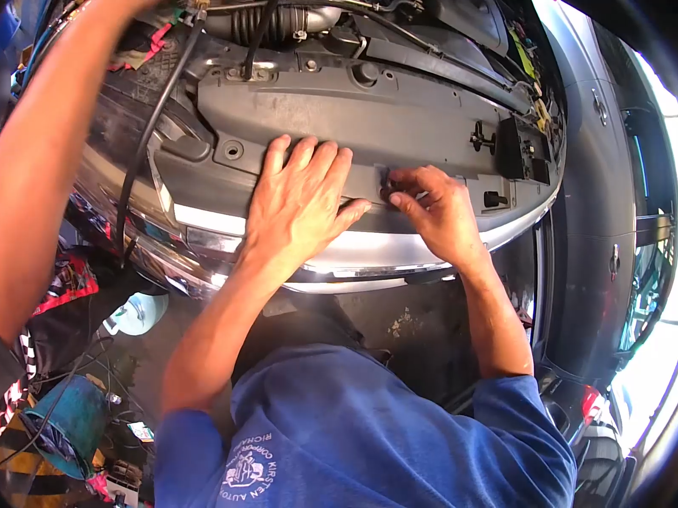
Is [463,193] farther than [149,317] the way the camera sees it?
No

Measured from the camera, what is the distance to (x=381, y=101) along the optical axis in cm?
30.9

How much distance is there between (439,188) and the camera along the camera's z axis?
0.252 metres

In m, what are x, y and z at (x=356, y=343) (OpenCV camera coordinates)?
(0.041, 0.196, 0.544)

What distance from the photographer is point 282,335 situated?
555 mm

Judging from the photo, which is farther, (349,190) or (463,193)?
(349,190)

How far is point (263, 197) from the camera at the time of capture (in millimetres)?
237

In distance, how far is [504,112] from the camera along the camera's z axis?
42.2cm

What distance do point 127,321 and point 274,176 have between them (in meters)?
0.893

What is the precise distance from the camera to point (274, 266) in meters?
0.241

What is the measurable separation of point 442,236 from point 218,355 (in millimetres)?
271

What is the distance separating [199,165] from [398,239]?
0.313 metres

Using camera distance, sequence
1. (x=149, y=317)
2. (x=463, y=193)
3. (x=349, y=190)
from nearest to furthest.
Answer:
(x=463, y=193)
(x=349, y=190)
(x=149, y=317)

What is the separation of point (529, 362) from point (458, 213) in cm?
24.4

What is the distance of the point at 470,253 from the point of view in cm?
26.3

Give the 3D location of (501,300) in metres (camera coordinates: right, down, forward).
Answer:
(0.200, 0.056, 0.271)

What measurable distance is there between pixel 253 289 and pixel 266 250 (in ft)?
0.131

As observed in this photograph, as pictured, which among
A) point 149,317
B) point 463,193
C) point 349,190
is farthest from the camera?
point 149,317

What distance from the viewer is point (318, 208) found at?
245mm

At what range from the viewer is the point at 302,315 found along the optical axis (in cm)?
64.6

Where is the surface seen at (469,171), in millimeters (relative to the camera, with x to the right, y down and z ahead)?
(246, -153, 426)

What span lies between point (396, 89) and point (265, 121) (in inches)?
7.58
